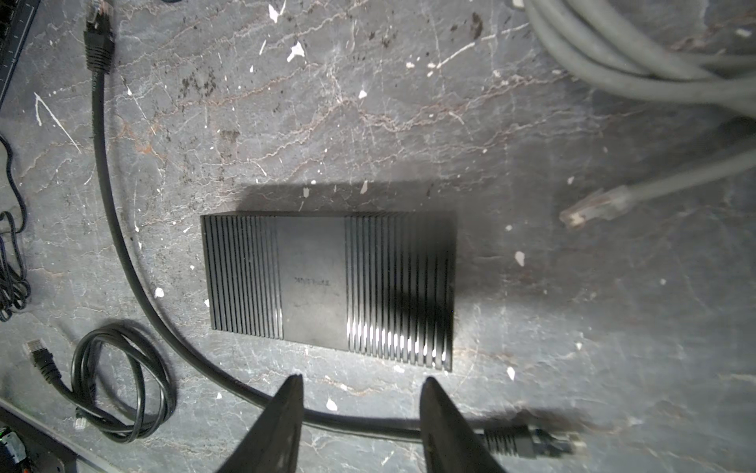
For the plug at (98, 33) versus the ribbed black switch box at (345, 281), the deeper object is the plug.
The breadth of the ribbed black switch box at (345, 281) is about 7 centimeters.
